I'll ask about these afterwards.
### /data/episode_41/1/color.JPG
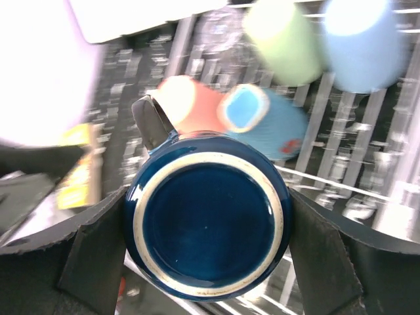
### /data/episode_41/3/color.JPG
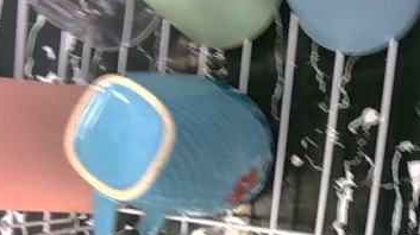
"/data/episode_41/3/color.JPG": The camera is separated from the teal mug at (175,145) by 19.9 centimeters.
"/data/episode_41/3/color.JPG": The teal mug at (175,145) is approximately 7.5 centimeters in width.
